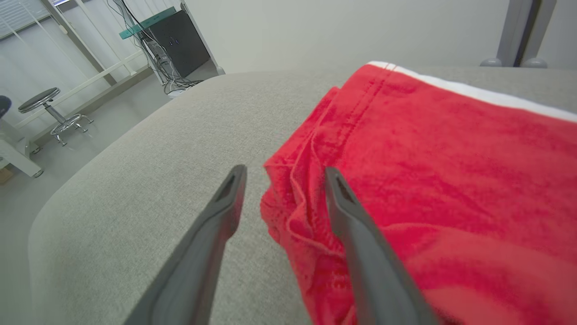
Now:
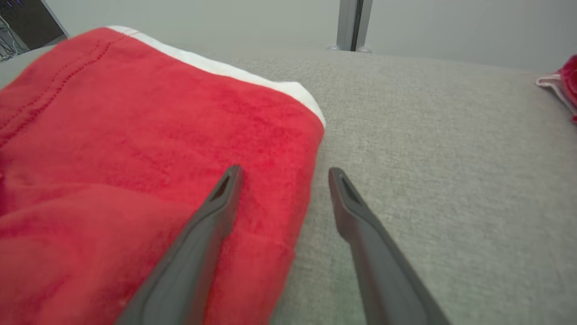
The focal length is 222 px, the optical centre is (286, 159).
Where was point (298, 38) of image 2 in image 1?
[443, 54]
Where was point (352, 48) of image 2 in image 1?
[517, 59]
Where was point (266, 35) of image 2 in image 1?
[403, 54]
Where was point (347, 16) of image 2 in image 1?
[512, 25]
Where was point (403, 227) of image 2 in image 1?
out of view
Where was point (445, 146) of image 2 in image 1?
out of view
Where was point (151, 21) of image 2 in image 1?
[288, 51]
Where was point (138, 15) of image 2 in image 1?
[278, 46]
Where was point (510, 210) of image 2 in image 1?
out of view
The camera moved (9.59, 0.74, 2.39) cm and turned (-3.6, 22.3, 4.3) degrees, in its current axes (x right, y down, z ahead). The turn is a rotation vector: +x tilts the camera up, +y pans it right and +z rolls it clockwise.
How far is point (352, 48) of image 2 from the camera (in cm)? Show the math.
Match in image 1: (517, 59)
Lens distortion: too large to triangulate
Estimated depth ~ 52.5 cm
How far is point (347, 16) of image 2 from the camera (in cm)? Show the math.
Match in image 1: (512, 25)
Lens distortion: too large to triangulate
Estimated depth ~ 47.5 cm
